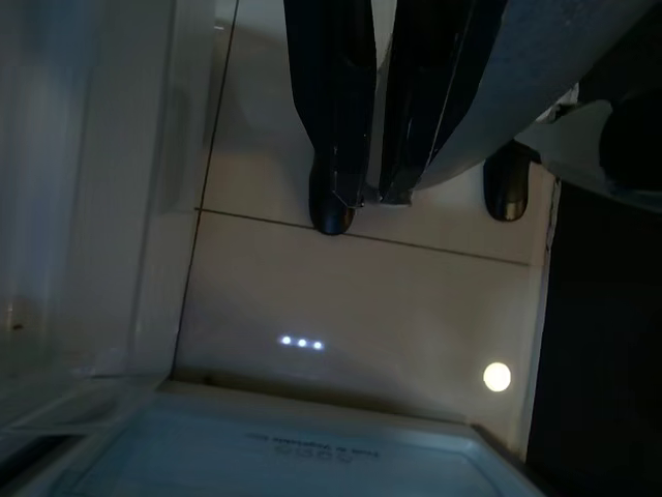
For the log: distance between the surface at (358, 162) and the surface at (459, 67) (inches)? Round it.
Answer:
approx. 1 in
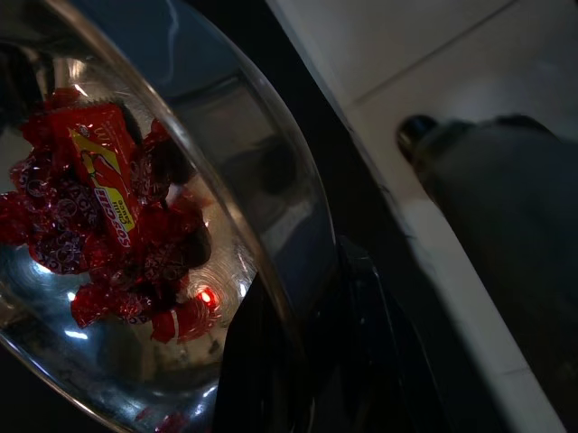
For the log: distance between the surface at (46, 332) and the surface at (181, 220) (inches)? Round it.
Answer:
approx. 4 in
